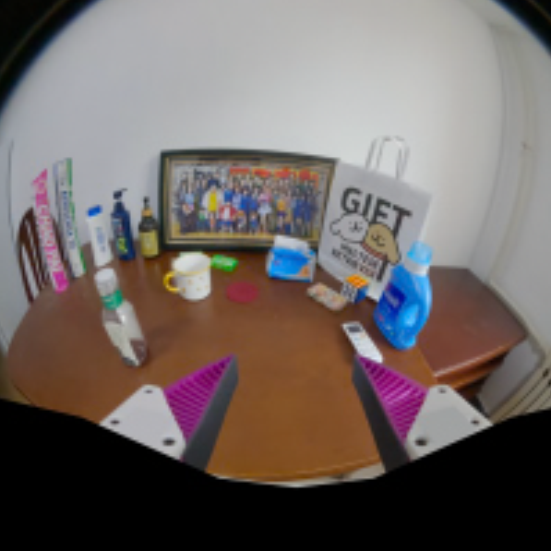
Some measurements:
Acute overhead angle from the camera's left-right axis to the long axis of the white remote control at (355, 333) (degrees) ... 79
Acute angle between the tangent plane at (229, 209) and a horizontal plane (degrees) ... 79
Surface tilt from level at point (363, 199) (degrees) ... 88
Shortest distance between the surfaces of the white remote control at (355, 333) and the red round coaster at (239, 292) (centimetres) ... 23.4
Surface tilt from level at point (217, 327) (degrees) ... 0
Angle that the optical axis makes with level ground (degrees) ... 33
